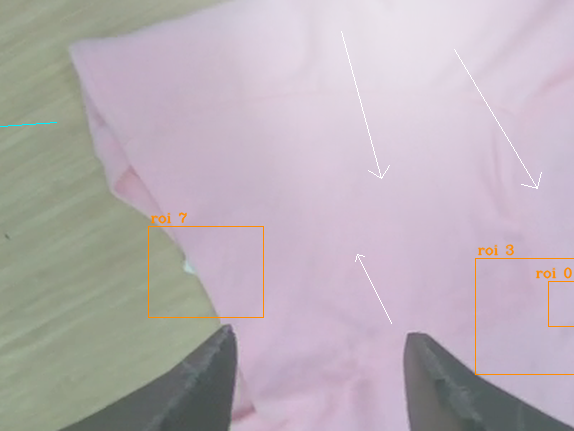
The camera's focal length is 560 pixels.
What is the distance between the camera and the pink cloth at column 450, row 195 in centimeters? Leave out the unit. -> 33
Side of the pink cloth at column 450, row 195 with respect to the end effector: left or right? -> right
